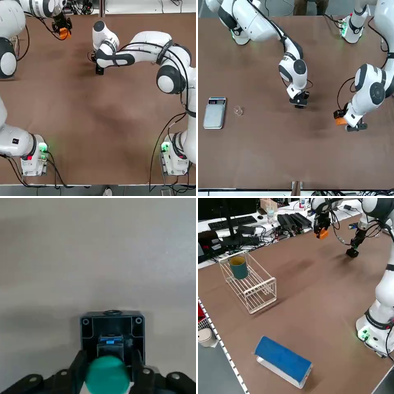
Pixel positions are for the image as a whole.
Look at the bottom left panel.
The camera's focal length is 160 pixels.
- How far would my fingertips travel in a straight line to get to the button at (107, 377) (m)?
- 0.024 m
